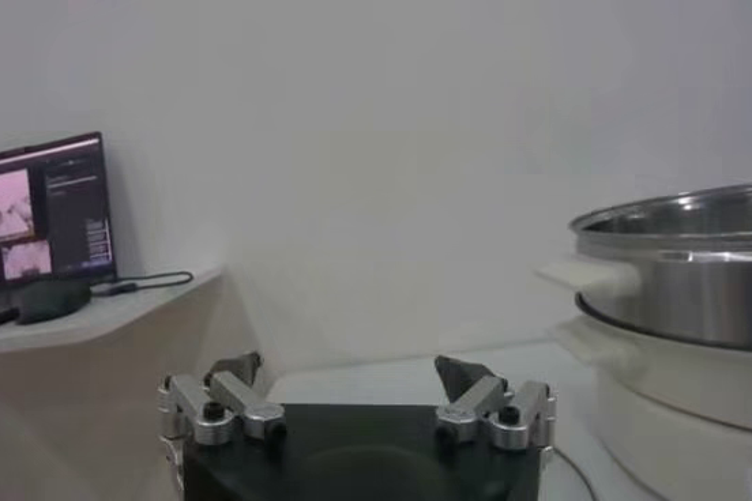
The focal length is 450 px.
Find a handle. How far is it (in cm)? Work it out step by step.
Location: (582, 274)
Edges: (542, 267), (639, 283)
Apparent span = sqrt((639 - 542)**2 + (283 - 267)**2) = 98 px
Real span ~ 7.8 cm
Depth = focal length * real span / apparent span = 450 * 7.8 / 98 = 35.8 cm
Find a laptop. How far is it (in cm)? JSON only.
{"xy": [19, 199], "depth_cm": 78.7}
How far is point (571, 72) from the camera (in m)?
0.639
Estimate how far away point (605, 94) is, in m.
0.635
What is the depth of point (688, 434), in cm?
32.5
